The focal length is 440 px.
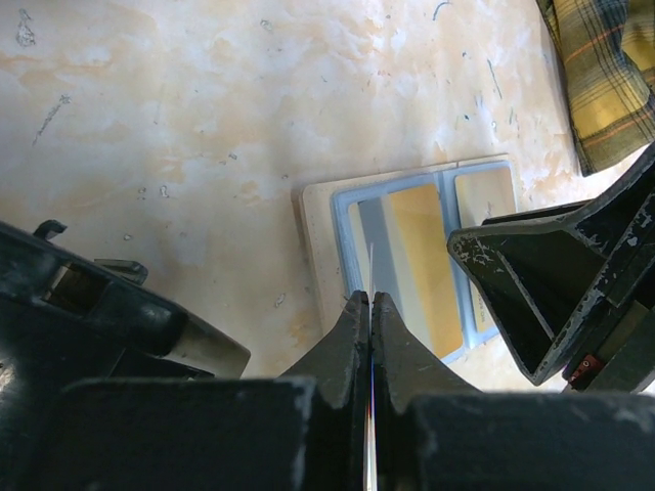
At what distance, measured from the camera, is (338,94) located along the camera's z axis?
195 millimetres

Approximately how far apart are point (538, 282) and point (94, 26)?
6.99 inches

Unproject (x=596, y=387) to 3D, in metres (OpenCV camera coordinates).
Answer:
(0.088, 0.047, 0.136)

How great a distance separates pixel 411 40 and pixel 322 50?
5.7 cm

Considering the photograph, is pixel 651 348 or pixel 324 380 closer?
pixel 324 380

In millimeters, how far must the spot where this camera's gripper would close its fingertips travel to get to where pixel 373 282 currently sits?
52

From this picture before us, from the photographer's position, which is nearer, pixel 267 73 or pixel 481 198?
pixel 267 73

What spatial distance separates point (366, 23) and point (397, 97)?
3.7 centimetres

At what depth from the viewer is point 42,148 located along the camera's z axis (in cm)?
13.7

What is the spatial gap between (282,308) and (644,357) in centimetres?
12.5

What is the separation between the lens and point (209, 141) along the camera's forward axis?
0.538 ft

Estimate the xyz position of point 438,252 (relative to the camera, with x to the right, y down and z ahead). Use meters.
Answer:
(0.057, 0.003, 0.222)

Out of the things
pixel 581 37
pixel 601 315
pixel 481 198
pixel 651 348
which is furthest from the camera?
pixel 581 37

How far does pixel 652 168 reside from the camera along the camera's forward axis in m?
0.106

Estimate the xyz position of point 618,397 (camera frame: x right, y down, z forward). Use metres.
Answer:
(0.022, 0.011, 0.030)

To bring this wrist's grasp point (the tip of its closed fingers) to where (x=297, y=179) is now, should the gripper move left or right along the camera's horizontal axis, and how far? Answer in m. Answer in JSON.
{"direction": "left", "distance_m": 0.027}

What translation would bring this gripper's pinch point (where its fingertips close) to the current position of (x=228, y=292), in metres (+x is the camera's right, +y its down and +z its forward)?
(-0.051, -0.002, 0.019)

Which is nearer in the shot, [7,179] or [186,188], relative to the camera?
[7,179]

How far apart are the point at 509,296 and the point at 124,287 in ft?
0.508

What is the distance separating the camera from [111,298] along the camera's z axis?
0.075 meters

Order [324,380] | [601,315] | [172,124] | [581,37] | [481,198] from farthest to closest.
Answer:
1. [581,37]
2. [481,198]
3. [172,124]
4. [601,315]
5. [324,380]

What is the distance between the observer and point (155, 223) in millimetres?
154

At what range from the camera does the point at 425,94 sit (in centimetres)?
22.5

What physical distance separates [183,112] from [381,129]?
0.091m

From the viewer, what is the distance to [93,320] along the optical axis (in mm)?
73

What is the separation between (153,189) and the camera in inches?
6.04

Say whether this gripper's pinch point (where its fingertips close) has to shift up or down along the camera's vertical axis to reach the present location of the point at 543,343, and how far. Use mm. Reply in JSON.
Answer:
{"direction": "down", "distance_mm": 19}
